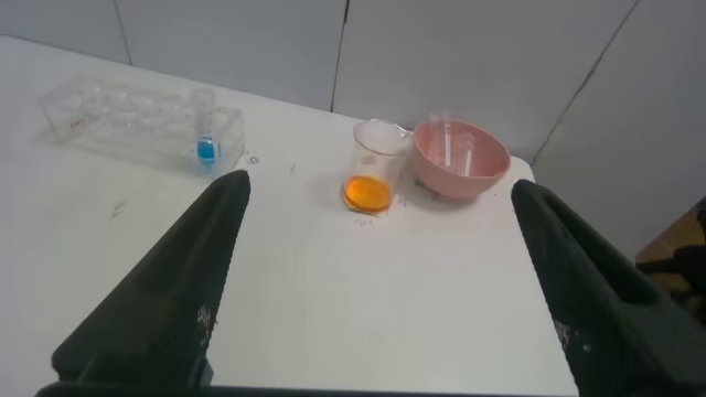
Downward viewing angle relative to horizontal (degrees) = 43°
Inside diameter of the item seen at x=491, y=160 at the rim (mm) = 143 mm
